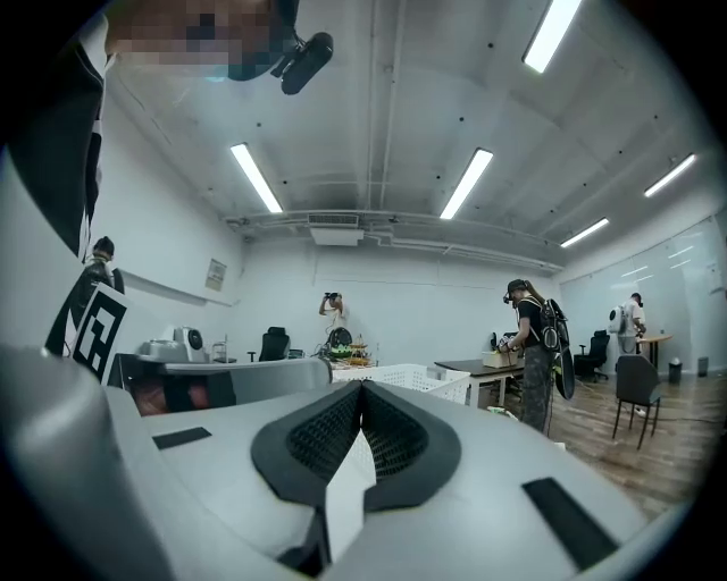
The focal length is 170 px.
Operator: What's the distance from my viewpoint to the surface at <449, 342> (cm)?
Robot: 312.9
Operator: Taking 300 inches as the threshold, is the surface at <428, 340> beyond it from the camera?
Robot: no
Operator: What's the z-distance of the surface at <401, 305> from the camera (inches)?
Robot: 129.0
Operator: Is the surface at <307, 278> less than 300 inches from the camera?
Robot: yes
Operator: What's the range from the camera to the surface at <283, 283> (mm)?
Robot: 3333
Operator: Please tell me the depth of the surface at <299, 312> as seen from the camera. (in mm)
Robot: 3224
